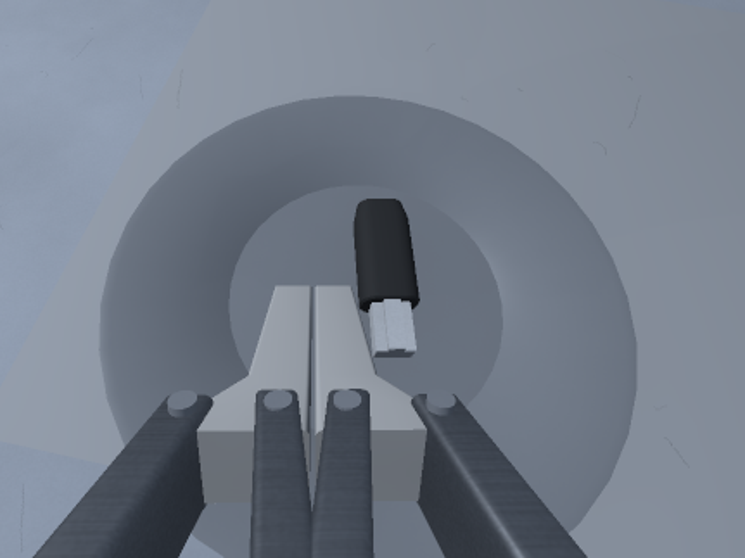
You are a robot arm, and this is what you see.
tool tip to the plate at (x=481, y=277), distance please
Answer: 6.4 cm.
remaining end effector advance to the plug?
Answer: 1.6 cm.
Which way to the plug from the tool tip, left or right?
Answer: Right.
